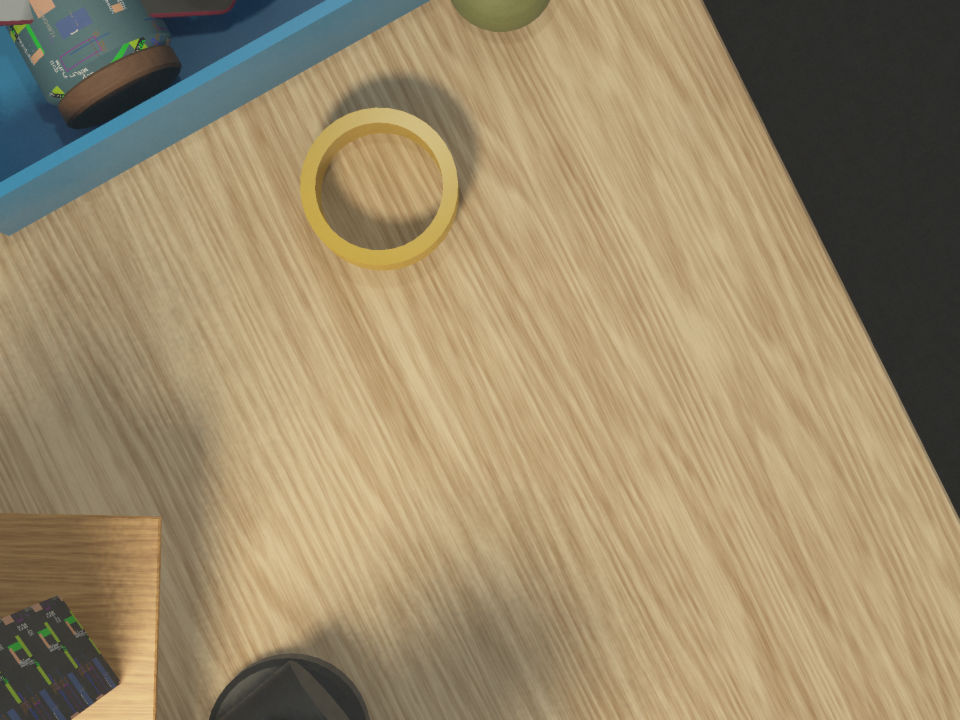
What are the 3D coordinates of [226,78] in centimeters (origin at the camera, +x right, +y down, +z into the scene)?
(-14.5, -16.0, 124.9)

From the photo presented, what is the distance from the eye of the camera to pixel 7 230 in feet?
4.356

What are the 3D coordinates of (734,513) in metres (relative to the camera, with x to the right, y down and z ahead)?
(0.156, 0.094, 1.342)

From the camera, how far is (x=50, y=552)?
3.814 ft

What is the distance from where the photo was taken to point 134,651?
1.161 metres

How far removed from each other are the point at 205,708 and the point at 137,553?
0.684ft

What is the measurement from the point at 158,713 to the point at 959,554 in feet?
1.639

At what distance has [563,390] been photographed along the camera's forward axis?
1344mm

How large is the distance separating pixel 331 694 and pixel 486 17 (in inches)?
16.26

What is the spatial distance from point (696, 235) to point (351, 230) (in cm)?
21.2

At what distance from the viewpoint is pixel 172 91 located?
122.9 centimetres

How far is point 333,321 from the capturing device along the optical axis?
4.414 feet

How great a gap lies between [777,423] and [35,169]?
18.51 inches

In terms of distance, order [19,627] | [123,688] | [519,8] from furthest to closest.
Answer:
[519,8]
[123,688]
[19,627]

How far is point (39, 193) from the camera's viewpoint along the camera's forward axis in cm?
127.4

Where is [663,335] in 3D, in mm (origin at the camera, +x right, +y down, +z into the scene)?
(113, -15, 1345)

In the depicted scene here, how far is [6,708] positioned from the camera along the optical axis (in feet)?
3.059

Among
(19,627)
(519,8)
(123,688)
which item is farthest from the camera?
(519,8)

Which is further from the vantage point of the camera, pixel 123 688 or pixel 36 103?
pixel 36 103

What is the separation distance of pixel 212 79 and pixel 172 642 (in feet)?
1.148

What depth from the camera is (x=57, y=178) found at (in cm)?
126.2

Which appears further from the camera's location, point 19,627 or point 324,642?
point 324,642
